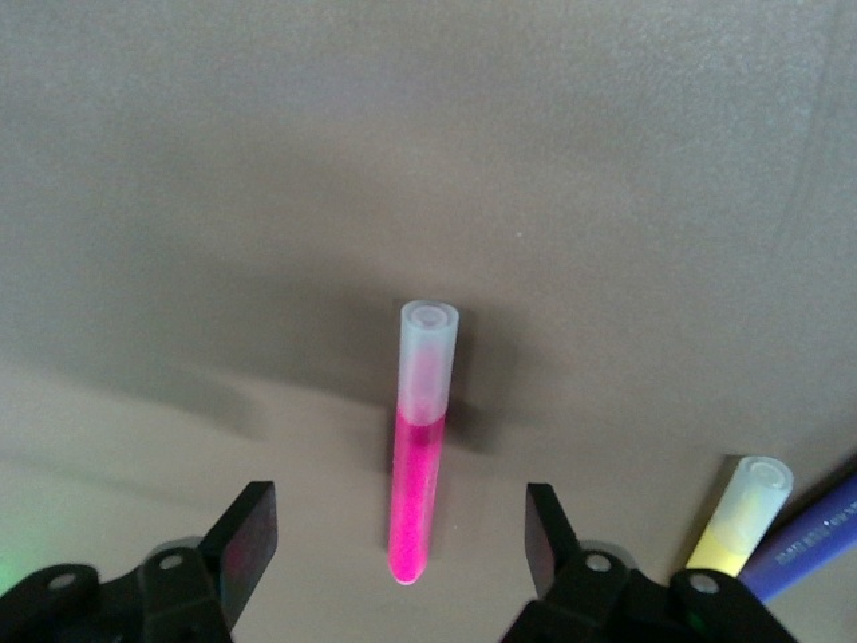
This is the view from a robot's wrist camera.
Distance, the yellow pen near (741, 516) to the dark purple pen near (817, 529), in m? 0.027m.
